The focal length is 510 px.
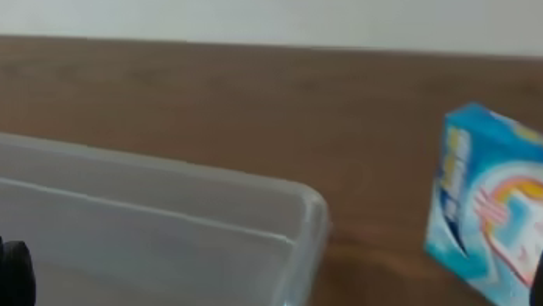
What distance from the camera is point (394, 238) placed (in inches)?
13.70

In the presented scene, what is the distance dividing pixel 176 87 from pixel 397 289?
1.134ft

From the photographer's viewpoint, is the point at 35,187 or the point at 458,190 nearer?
the point at 458,190

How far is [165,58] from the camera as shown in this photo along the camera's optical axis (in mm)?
635

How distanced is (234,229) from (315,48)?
1.295 feet

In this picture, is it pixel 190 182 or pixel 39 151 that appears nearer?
pixel 190 182

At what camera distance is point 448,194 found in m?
0.299

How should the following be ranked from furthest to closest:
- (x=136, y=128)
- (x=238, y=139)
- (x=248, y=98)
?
(x=248, y=98) → (x=136, y=128) → (x=238, y=139)

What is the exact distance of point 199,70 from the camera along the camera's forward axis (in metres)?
0.597

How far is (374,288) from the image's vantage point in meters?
0.315

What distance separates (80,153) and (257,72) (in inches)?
12.60

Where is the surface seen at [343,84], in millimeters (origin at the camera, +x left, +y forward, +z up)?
(-78, 540, 74)

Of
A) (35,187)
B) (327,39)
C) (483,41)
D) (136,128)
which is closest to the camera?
(35,187)

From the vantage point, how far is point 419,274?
32.1 cm

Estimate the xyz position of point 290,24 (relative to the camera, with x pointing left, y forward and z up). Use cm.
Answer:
(-2.4, 61.6, 16.1)

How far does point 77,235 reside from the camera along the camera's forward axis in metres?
0.328

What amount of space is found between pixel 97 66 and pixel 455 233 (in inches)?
19.12

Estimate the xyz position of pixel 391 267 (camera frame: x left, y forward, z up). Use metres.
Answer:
(-0.076, 0.327, -0.072)

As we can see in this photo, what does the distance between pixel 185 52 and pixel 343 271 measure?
40.8 cm

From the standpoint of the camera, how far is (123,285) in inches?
13.11

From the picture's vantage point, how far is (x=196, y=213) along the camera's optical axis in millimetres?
282

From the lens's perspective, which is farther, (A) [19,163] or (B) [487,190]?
(A) [19,163]

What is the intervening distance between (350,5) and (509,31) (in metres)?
0.181
